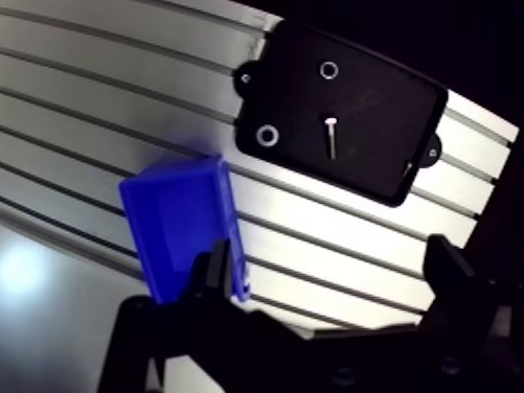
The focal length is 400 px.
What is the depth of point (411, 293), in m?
0.49
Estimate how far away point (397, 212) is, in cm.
45.4
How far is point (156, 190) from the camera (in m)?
0.46
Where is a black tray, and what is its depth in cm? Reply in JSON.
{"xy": [377, 116], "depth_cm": 41.4}
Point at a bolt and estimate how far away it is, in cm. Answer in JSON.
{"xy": [331, 123], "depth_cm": 40.8}
